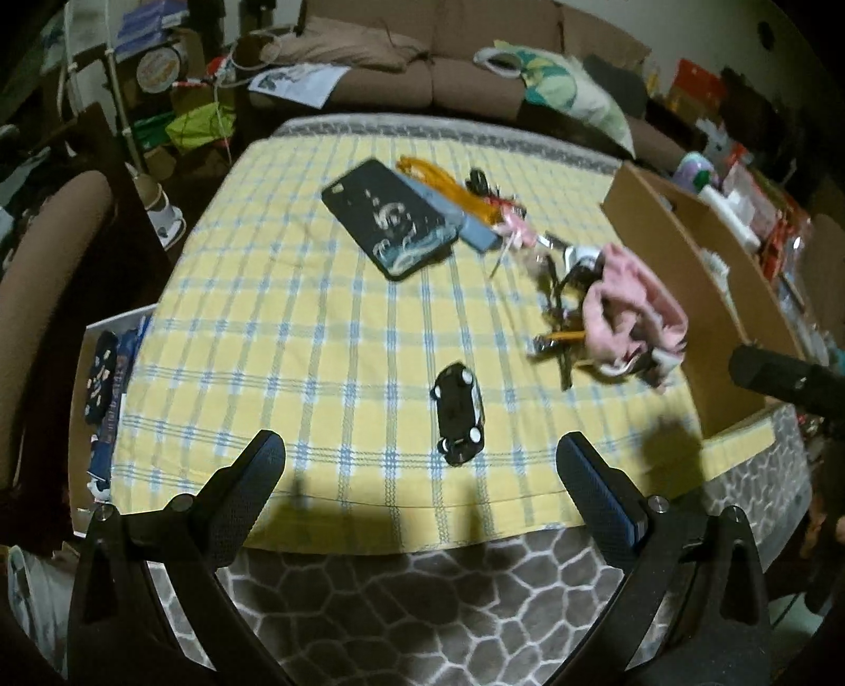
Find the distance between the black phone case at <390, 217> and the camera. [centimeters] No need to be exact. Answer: Roughly 30 cm.
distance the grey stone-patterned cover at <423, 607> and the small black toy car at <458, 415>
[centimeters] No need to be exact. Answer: About 13 cm.
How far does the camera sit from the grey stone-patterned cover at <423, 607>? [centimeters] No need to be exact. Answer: About 15 cm.
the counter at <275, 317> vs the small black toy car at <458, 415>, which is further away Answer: It would be the counter.
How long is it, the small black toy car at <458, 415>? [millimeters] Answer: My estimate is 68 mm.
